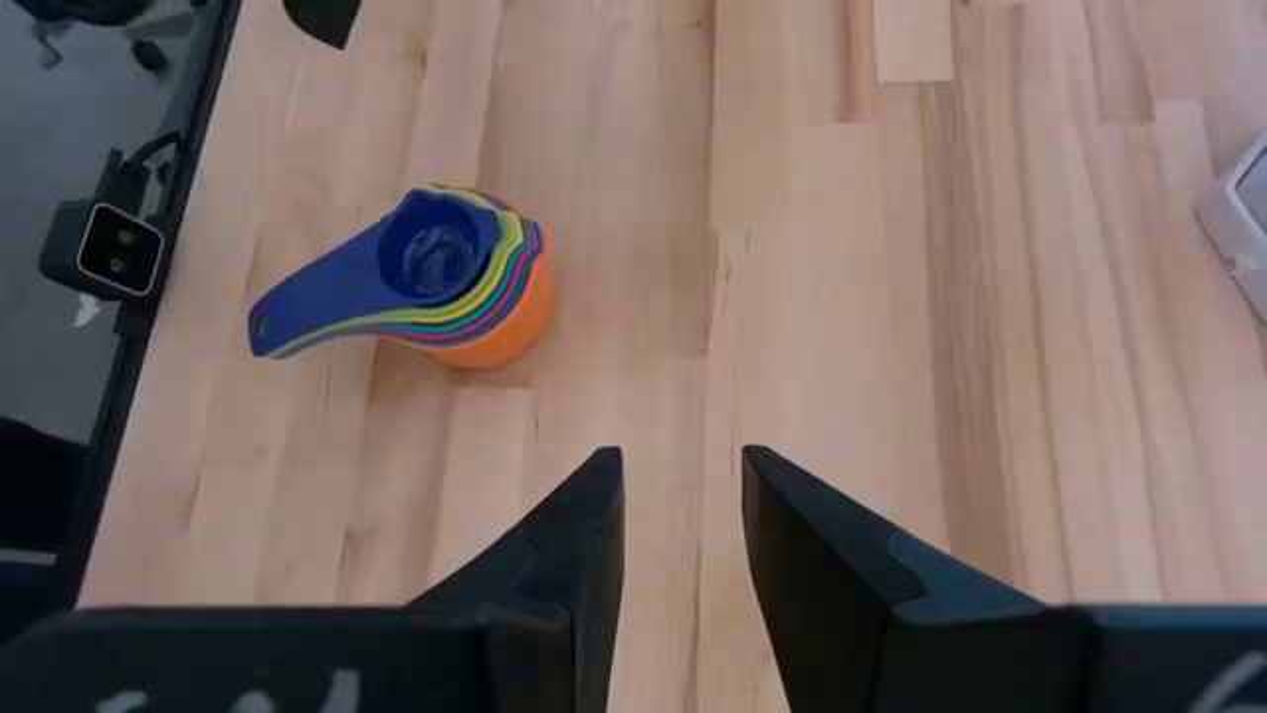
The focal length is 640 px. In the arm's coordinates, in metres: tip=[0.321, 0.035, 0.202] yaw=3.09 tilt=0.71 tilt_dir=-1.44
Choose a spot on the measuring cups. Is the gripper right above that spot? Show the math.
Measuring cups: at (440, 280)
Where the gripper would land: (715, 545)
Offset right in the image ≈ -0.120 m
Offset up in the image ≈ 0.114 m
Image right, in the arm's axes = (cos(yaw), sin(yaw)) = (cos(3.09), sin(3.09)) = (-0.999, 0.052)
Image up, in the arm's axes = (-sin(yaw), cos(yaw)) = (-0.052, -0.999)
Move = offset right · image right + offset up · image up = -0.120 · (-0.999, 0.052) + 0.114 · (-0.052, -0.999) = (0.114, -0.120) m
New position = tip + move = (0.321, 0.035) + (0.114, -0.120) = (0.435, -0.085) m
Distance to move = √(0.114² + (-0.120)²) = 0.166 m
Lined up (within 0.02 m)? 0.166 ≥ 0.02, so no
